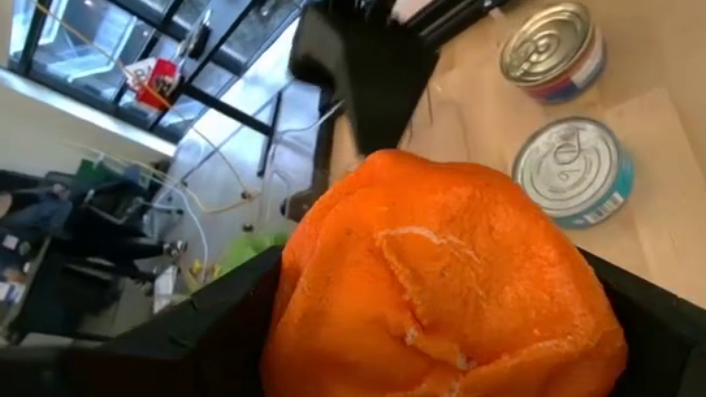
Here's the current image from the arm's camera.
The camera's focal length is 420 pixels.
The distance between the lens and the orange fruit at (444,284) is 7.1 cm.
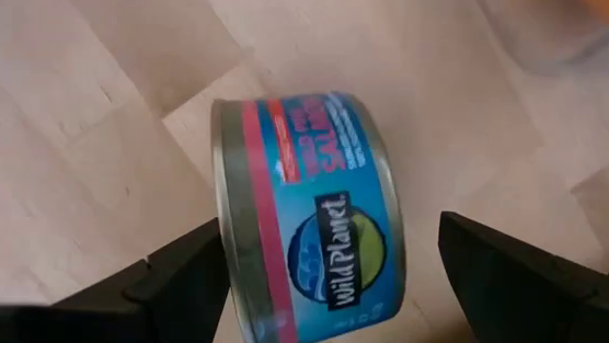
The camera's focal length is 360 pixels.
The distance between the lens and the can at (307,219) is 8.1 cm.
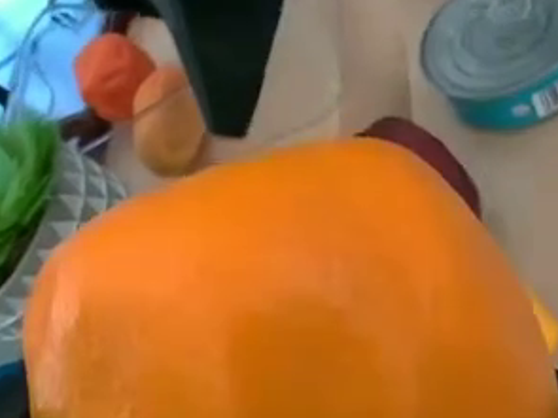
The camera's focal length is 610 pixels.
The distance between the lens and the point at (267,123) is 48.9 cm.
